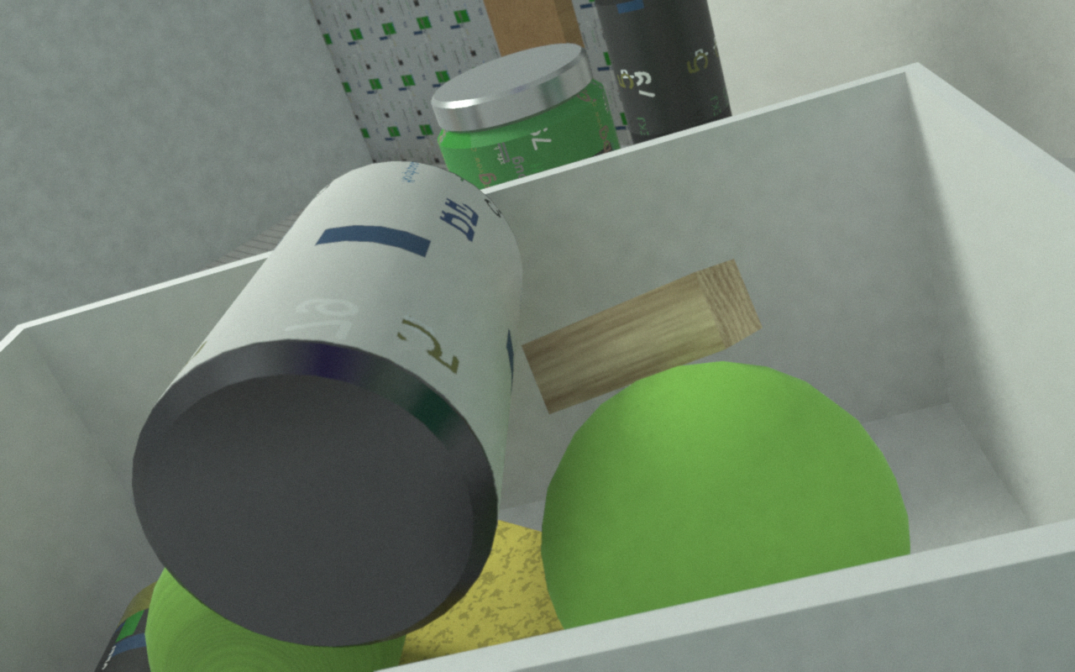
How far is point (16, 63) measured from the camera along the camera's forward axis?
11.059 ft

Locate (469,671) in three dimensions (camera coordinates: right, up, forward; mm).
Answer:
(-9, -45, 133)

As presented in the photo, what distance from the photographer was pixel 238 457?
17.0 centimetres

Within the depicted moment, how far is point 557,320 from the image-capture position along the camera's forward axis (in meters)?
0.325

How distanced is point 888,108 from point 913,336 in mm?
78

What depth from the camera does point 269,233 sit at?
13.412ft

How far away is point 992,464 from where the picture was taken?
12.00 inches

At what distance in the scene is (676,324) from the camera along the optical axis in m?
0.218

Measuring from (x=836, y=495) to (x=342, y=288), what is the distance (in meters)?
0.100

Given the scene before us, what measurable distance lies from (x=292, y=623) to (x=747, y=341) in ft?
0.625

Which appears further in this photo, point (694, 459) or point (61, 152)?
point (61, 152)

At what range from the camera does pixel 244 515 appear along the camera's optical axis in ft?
0.575

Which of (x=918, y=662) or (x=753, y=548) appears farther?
(x=753, y=548)

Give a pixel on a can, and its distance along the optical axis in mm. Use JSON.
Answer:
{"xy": [345, 417], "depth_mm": 166}

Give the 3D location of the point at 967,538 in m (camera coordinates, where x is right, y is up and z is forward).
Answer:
(0.123, -0.058, 0.283)

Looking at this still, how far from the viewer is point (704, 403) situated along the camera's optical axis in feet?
0.640

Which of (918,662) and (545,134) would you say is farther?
(545,134)

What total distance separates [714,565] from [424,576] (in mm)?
53
